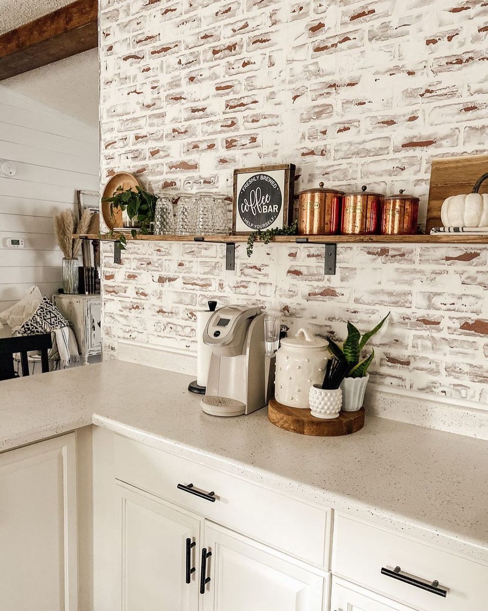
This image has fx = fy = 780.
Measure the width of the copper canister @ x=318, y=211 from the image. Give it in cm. 14.4cm
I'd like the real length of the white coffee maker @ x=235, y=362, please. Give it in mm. 376mm
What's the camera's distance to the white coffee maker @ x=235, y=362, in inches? 105.7in
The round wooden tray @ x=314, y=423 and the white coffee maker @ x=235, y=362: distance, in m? 0.369m
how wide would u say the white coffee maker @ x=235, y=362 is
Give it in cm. 20.5cm
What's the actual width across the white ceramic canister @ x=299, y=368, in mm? 162mm
